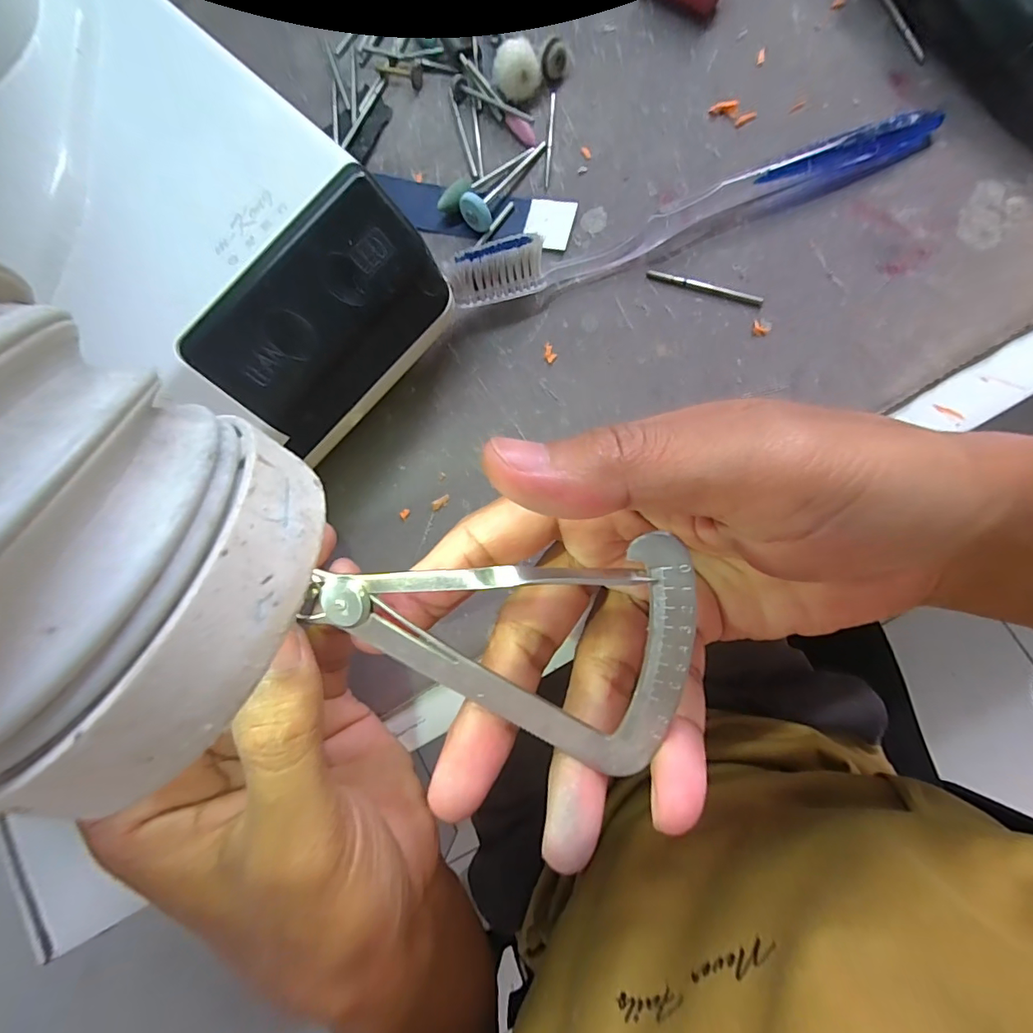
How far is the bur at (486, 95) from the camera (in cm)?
20.2
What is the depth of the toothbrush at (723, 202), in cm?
17.8
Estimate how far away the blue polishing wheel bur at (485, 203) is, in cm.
19.6
